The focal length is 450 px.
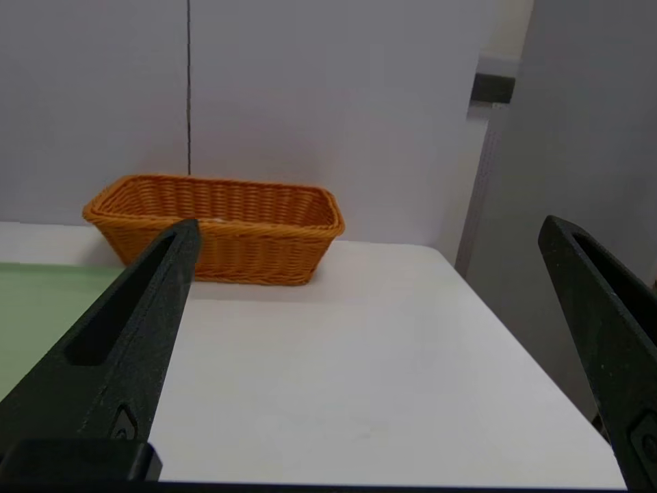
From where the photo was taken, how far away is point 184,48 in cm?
58.2

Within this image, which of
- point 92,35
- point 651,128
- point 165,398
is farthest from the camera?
point 651,128

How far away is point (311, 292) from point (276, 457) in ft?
0.815

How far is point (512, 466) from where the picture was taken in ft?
1.065

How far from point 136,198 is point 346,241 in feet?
1.032

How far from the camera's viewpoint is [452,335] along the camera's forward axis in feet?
1.583

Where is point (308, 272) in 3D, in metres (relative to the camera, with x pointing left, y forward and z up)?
(0.024, 0.541, -0.031)

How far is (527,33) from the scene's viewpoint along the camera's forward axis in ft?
3.554

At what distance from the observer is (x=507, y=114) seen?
1.146 m

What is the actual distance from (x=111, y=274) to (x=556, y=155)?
100.5 cm

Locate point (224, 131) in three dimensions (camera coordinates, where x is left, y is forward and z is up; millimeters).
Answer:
(146, 628, 163)

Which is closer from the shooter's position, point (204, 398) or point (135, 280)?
point (135, 280)

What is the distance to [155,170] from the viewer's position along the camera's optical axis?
63.8cm

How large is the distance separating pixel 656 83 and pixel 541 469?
90.6 cm

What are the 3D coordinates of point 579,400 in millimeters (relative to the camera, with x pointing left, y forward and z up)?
(-558, 977, -342)

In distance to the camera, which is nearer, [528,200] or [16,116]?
[16,116]

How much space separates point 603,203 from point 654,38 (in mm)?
342

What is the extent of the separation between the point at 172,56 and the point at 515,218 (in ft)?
3.020

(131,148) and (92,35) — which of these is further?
(131,148)

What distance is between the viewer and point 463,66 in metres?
0.632

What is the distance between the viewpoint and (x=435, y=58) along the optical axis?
0.623 metres

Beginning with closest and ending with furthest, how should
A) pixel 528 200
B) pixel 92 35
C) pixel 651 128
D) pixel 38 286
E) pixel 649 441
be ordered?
pixel 649 441 → pixel 38 286 → pixel 92 35 → pixel 651 128 → pixel 528 200

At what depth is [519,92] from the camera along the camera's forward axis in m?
1.120
